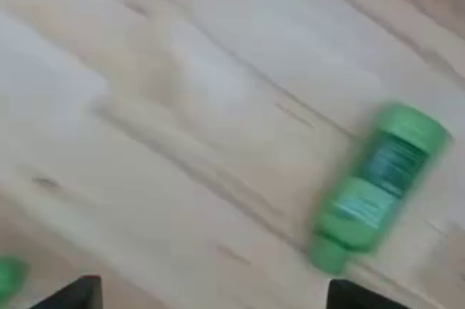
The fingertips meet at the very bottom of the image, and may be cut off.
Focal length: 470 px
Projected onto the approach axis, the distance from the fingertips to the cap at pixel (329, 256) comes to 15 cm.
The approach depth from the fingertips to the green bottle at pixel (406, 143) is about 15 cm.
With the gripper as reference, the cap at pixel (329, 256) sits to the right.
Aiming the tool tip at the green bottle at pixel (406, 143) without moving forward requires 11 cm to the right and 1 cm up.
